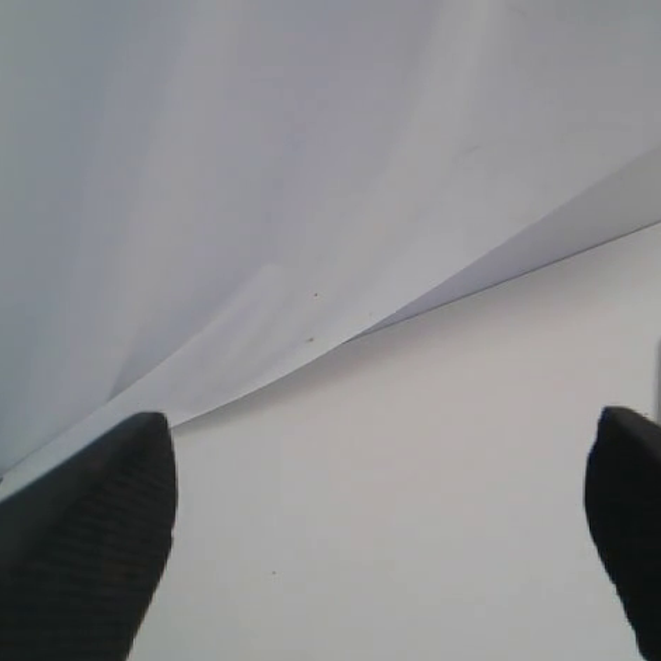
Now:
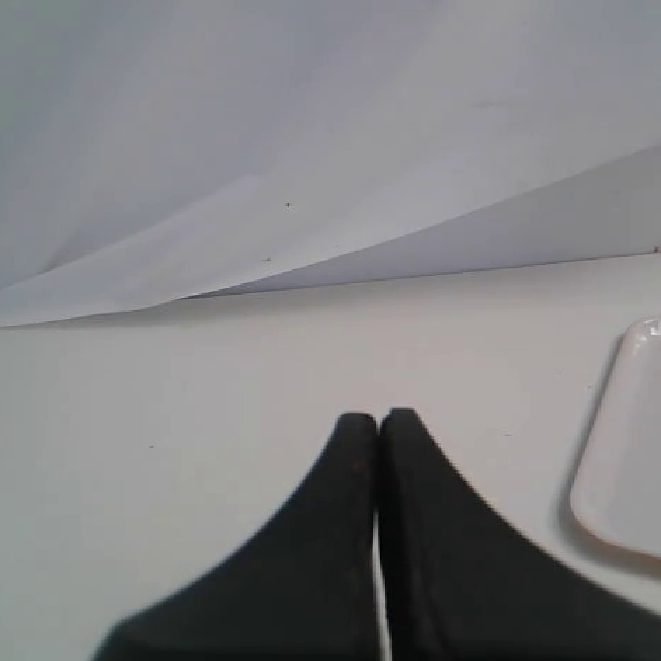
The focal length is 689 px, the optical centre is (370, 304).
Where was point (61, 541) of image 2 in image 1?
out of view
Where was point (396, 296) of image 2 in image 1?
[437, 334]
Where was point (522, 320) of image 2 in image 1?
[564, 339]
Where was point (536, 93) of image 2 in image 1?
[520, 131]
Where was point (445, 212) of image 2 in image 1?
[462, 256]
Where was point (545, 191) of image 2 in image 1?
[552, 209]
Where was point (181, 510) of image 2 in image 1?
[324, 638]
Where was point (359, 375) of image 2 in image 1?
[432, 443]
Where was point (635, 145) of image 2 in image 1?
[629, 149]
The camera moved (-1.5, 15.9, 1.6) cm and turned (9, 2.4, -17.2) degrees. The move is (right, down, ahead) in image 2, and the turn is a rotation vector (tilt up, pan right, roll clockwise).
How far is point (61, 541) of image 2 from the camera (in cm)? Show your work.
Same point in image 1: out of view, so can't triangulate
Estimated depth: about 42.3 cm
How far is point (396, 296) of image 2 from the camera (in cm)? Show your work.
Same point in image 1: (437, 334)
Lens distortion: small
Corrected for the turn = (437, 334) rotated by (-9, -2.4, 17.2) degrees = (381, 457)
Disparity in y = 457 - 296 = 161 px
Pixels from centre = 457 - 304 = 153 px
Depth = (focal length * move down - pixels from centre * move ahead) / disparity = (689 * 15.9 - 153 * 1.6) / 161 = (10955.1 - 244.8) / 161 = 10710.3 / 161 = 66.5 cm
